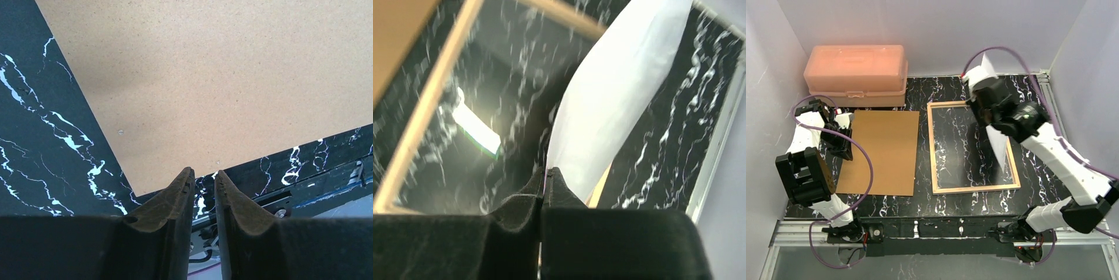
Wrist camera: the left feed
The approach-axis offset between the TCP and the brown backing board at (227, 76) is 3.8 in.
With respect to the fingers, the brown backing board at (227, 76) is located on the right.
